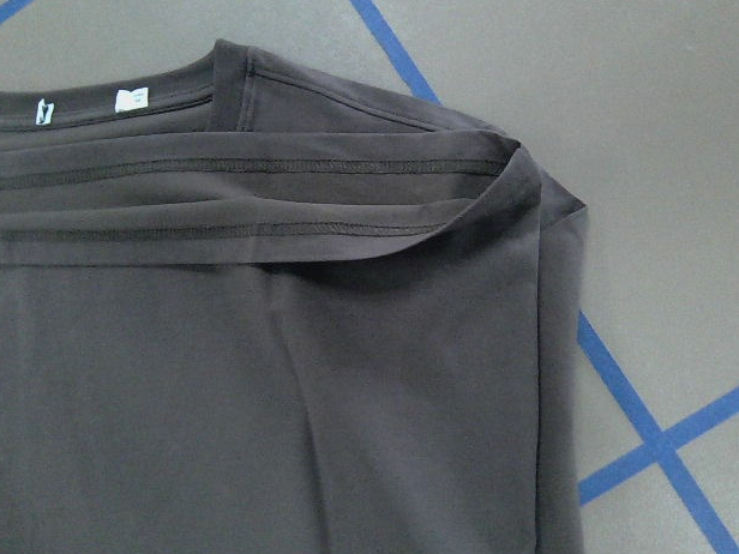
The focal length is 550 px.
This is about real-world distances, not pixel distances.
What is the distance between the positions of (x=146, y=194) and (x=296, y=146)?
87 mm

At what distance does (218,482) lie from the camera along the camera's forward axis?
0.947ft

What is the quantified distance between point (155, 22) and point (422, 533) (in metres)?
0.31

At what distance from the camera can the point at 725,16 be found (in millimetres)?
278

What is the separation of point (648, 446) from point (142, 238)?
11.00 inches

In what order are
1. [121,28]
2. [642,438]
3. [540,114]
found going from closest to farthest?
[642,438] < [540,114] < [121,28]

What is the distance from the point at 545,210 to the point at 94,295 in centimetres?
24.6

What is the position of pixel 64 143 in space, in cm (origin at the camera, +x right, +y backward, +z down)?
(-17.3, -31.4, -7.6)

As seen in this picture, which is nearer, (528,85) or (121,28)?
(528,85)

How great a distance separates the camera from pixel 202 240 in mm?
298

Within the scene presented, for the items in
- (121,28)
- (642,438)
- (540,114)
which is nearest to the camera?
(642,438)

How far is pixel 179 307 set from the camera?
0.986 ft

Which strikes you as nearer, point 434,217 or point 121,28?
point 434,217

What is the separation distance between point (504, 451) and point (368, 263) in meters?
0.12

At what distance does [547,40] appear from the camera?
0.29 meters

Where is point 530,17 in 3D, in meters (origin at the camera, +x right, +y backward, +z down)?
(0.085, -0.291, -0.137)

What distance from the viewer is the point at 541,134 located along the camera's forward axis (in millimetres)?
284

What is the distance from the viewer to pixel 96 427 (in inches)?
11.75

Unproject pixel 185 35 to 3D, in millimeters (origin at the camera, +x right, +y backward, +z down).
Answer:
(-105, -315, -137)

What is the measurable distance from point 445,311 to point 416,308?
0.01 m

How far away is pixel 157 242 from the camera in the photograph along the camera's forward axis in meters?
0.30

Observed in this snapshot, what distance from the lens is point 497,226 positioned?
0.920 feet
